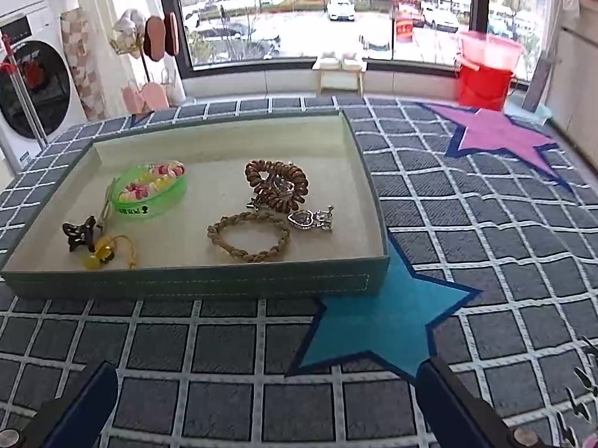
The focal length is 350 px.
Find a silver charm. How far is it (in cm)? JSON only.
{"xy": [304, 220], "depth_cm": 27.0}
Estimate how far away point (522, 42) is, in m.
1.369
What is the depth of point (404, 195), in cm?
28.8
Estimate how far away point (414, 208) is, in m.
0.275
